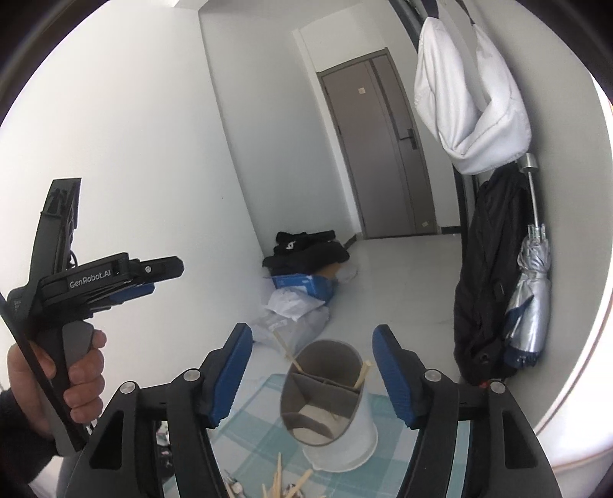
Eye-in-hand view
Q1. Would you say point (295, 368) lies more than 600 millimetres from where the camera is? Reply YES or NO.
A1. NO

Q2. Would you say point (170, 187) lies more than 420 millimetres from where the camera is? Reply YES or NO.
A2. YES

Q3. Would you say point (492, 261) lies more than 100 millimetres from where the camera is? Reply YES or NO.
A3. YES

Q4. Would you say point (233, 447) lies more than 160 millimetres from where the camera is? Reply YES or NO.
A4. YES

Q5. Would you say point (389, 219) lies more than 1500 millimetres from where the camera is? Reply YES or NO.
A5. YES

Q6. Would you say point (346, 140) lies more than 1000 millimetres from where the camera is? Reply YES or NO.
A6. YES

